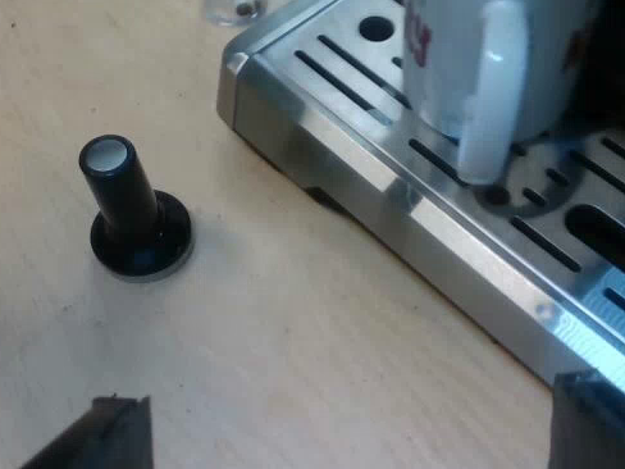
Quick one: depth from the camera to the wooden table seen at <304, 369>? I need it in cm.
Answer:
36.3
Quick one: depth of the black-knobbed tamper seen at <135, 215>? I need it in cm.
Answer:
37.4
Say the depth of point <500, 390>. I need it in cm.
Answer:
35.3
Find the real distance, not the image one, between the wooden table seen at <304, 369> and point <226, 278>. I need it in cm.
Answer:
6.4
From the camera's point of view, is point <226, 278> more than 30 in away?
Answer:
no
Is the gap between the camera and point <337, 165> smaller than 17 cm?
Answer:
no
